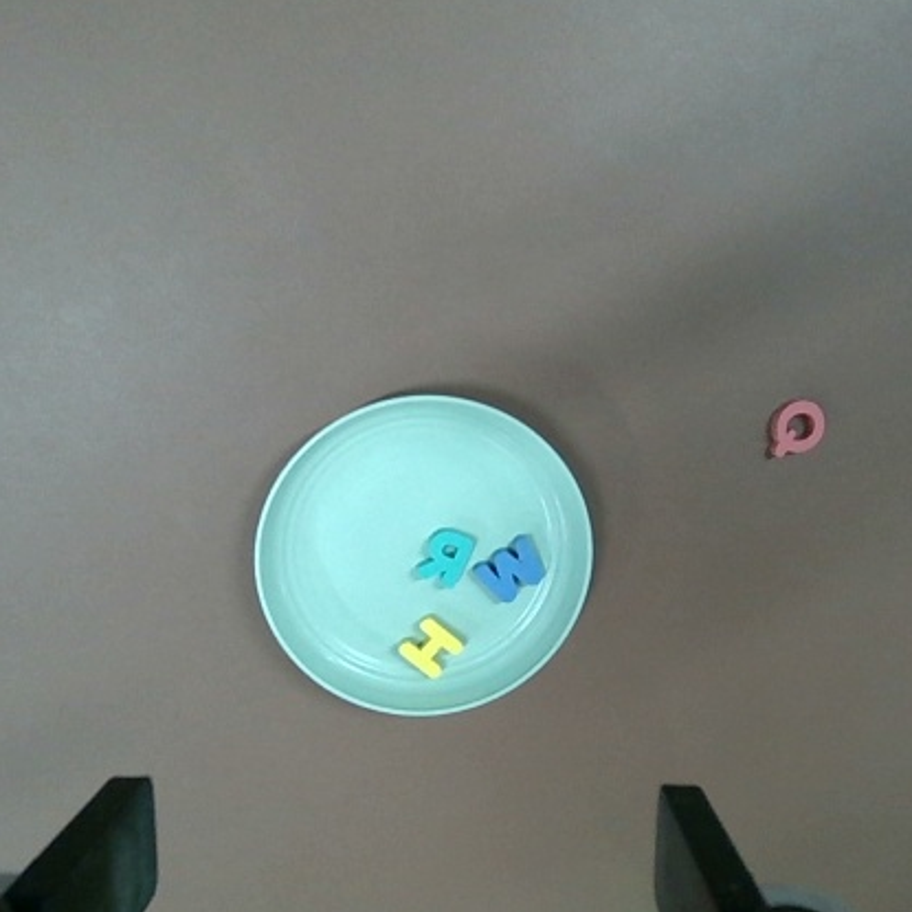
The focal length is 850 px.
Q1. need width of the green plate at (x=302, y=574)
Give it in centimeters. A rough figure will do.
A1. 20 centimeters.

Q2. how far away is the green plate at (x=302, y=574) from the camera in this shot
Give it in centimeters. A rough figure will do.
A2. 52 centimeters.

